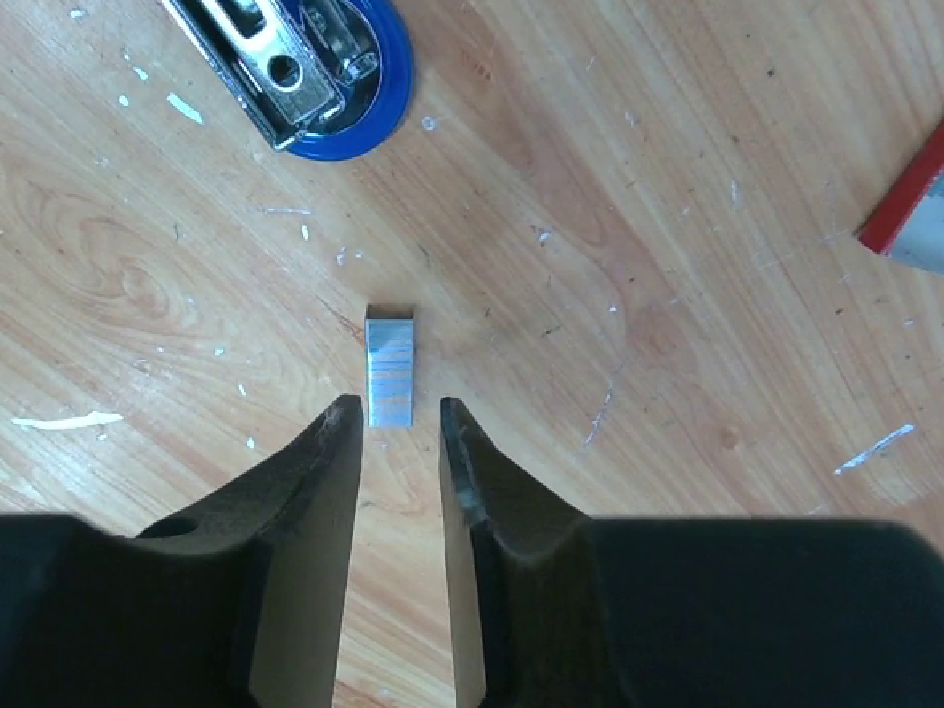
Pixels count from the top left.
how far r the fingers from the blue stapler
Answer in a sentence.

Measured at the fingertips, my distance to the blue stapler is 8.6 centimeters.

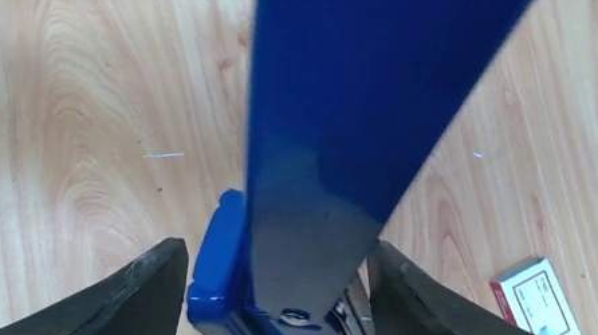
how far r the fingers from the red-and-white box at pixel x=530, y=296
Answer in a sentence.

Measured at the fingertips, my distance to the red-and-white box is 23.9 centimeters.

